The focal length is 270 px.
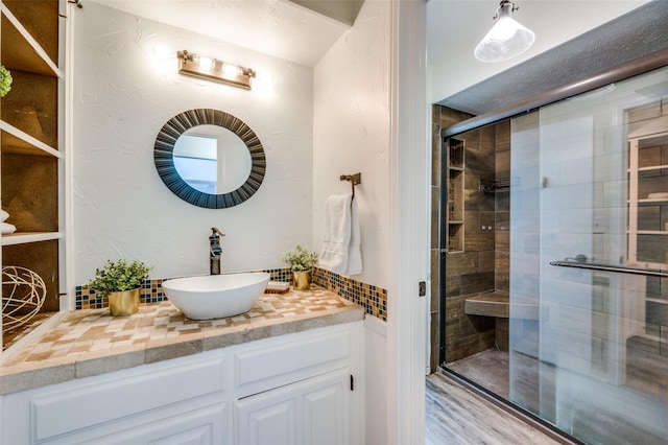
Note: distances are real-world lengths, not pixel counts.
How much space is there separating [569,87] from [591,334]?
1639 mm

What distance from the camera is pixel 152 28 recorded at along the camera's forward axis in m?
1.39

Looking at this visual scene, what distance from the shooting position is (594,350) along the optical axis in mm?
1848

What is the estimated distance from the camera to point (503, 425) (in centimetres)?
167

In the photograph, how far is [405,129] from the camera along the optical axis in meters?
1.13

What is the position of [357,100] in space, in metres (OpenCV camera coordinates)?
(0.12, -0.61, 1.38)

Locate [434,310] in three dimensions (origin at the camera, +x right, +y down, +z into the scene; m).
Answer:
(0.82, 0.72, 2.22)

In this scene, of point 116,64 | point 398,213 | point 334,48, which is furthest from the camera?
point 334,48

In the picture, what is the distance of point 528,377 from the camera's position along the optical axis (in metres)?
1.99

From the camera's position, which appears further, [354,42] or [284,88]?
[284,88]

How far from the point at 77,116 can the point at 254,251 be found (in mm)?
1029

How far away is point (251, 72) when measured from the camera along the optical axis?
158 centimetres

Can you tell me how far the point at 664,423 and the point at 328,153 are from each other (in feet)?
7.68

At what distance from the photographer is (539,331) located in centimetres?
213

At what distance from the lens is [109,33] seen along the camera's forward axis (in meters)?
1.31

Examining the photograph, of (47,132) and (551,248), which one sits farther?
(551,248)

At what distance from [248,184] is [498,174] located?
224 cm

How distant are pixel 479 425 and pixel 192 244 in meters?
1.99

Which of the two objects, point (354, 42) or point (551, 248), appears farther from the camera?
point (551, 248)

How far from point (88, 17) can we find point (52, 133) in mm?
578

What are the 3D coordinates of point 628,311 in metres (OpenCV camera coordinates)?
(1.89, 0.57, 1.76)

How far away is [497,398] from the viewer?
1.88 meters

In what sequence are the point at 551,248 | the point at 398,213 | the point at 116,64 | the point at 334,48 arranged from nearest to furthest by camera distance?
the point at 398,213 → the point at 116,64 → the point at 334,48 → the point at 551,248
